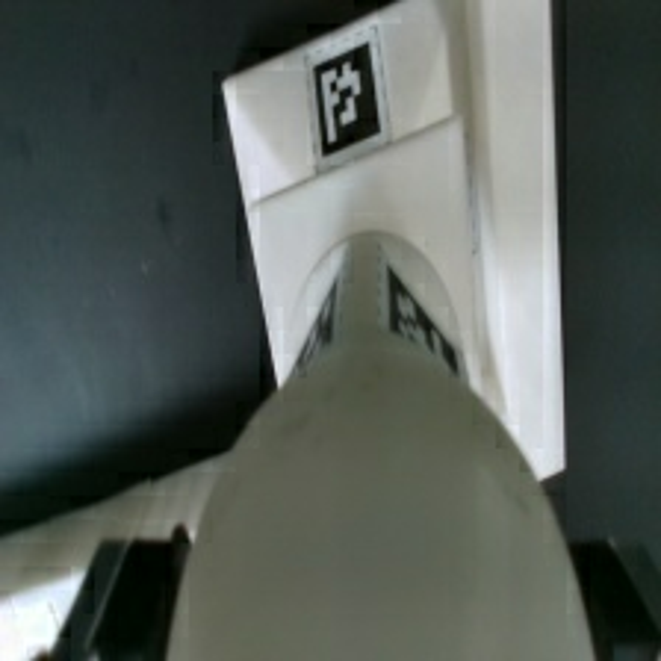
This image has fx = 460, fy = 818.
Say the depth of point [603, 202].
185mm

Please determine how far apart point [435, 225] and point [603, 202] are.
101mm

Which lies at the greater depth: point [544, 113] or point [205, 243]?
Point [205, 243]

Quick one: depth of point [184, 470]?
209mm

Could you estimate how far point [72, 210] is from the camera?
186mm

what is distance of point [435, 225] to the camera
124mm

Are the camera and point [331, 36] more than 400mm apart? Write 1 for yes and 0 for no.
0

